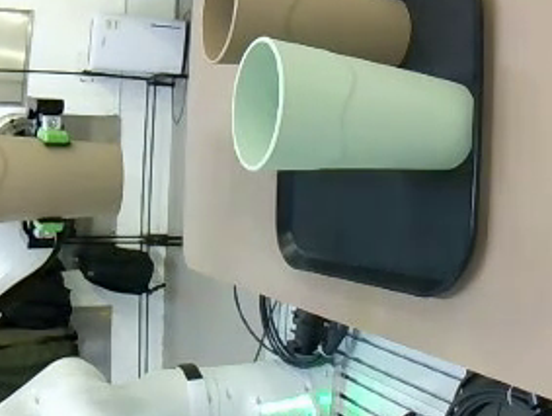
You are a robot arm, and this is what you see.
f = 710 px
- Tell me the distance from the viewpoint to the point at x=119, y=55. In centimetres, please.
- The camera is 415.9 centimetres from the point at x=119, y=55.
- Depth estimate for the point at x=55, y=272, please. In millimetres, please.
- Around 3925 millimetres.
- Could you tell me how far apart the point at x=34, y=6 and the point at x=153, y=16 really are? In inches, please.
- Around 29.6 inches.
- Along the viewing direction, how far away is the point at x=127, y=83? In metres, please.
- It's about 4.303 metres away.
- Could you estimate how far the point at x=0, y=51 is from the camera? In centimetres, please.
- That's 401.3 centimetres.
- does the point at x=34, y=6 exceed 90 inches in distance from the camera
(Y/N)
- Y
